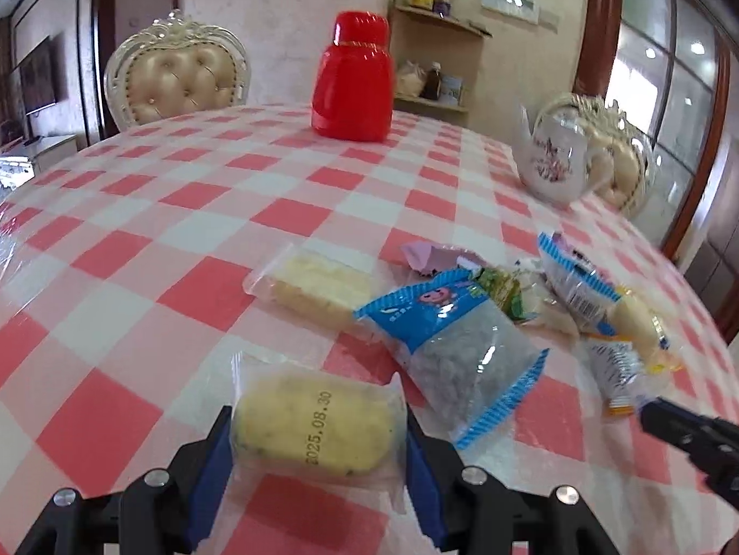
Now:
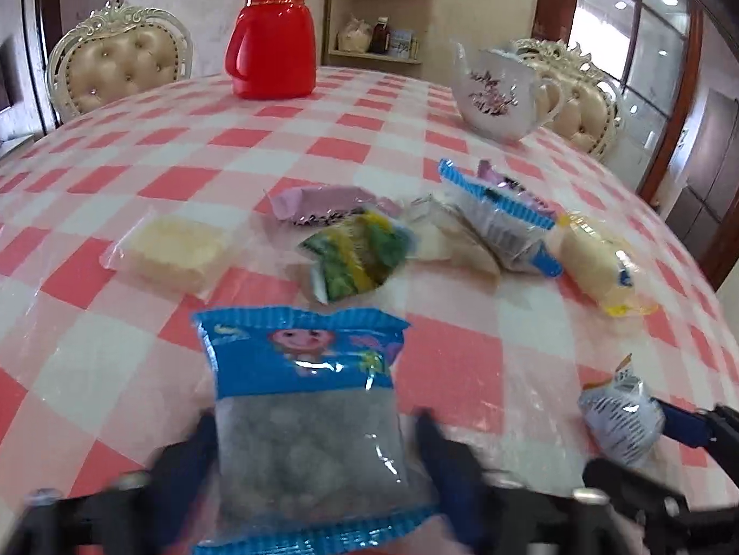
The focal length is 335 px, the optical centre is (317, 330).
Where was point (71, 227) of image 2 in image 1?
[180, 241]
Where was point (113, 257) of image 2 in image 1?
[258, 284]
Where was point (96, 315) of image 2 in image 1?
[241, 340]
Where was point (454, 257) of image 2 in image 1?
[549, 320]
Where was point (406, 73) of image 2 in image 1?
[457, 122]
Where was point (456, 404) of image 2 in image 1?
[556, 437]
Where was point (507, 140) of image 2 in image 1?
[560, 204]
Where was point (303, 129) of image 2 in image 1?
[393, 178]
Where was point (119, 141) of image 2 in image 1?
[205, 159]
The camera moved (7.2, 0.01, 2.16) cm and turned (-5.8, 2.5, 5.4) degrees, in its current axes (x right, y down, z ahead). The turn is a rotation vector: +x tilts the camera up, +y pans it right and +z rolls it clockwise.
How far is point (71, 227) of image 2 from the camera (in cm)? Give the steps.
In image 1: (180, 241)
Lens distortion: too large to triangulate
Depth by eye ≈ 20.5 cm
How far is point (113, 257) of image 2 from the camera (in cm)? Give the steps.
In image 1: (258, 284)
Lens distortion: too large to triangulate
Depth by eye ≈ 16.6 cm
